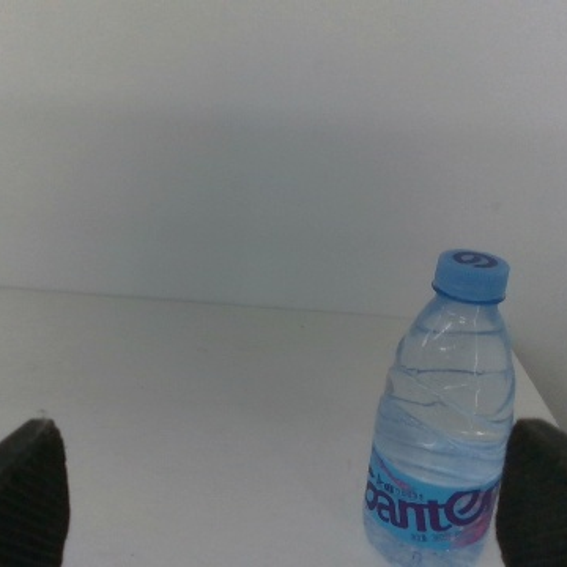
> How far do you reckon the blue cap near (x=473, y=273) is from the bottle near (x=444, y=410) in metres?
0.066
> Let's figure out how wide the blue cap near (x=473, y=273) is. In metres, please.
0.030
